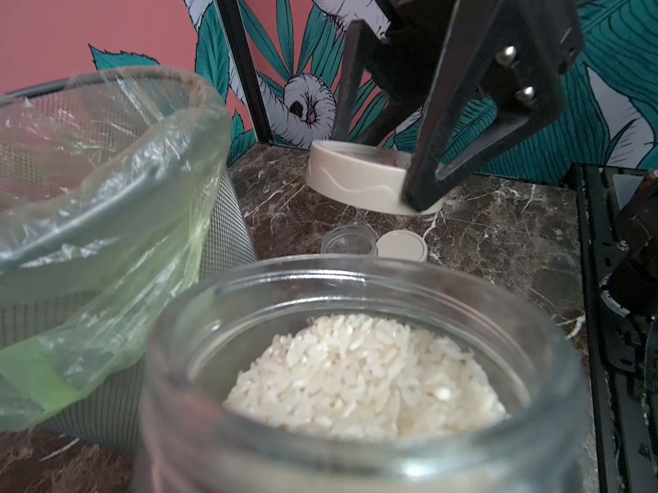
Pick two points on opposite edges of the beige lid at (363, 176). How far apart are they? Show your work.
Physical size ≈ 4.9 cm
Edges: (308, 167), (404, 183)
Size in pixels = √((404 - 308)² + (183 - 167)²) = 97 px
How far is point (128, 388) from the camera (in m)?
0.208
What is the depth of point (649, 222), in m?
0.307
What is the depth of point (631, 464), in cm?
28.6
